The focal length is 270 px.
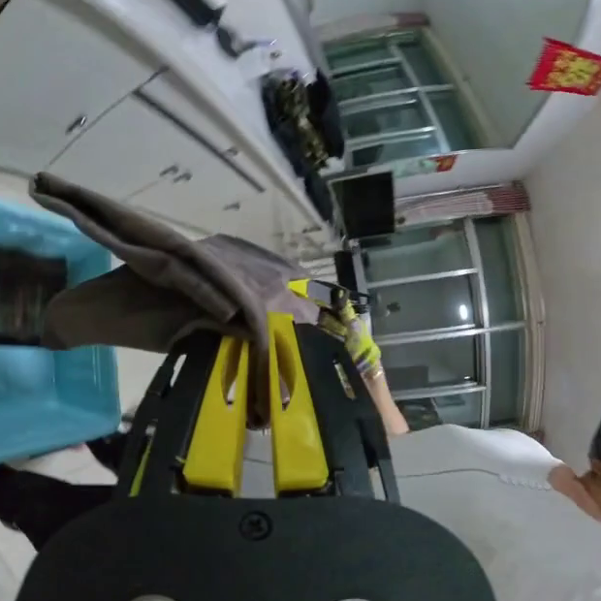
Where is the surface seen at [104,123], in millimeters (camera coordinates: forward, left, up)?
(456, 447, 431)

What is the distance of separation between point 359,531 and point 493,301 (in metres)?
2.872

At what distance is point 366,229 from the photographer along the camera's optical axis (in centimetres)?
218.7

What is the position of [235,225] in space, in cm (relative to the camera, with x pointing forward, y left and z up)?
(136.5, 33.6, 39.6)

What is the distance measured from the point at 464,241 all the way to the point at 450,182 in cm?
61.8

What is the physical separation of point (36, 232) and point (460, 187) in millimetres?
2725

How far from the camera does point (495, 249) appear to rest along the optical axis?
2262 mm

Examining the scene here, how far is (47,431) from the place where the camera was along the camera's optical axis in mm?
351

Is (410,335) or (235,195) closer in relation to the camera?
(235,195)

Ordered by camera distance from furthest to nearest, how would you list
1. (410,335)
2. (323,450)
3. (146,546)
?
(410,335), (323,450), (146,546)

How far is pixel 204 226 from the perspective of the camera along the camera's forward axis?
129.7 cm

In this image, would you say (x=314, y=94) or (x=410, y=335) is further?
(x=410, y=335)

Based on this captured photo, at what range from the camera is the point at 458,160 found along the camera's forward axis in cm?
167.8

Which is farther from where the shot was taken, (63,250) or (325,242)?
(325,242)

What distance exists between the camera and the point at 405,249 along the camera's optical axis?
100.37 inches

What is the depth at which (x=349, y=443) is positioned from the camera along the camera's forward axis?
2.70 inches

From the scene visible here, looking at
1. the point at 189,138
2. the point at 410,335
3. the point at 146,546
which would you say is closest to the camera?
the point at 146,546

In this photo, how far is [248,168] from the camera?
0.833 meters

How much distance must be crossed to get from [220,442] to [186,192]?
3.344ft

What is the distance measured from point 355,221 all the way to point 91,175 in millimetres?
1832

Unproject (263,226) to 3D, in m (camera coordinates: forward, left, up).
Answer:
(1.449, 0.199, 0.407)

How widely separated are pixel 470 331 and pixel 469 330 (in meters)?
0.028

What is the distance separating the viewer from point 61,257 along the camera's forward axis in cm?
52.3
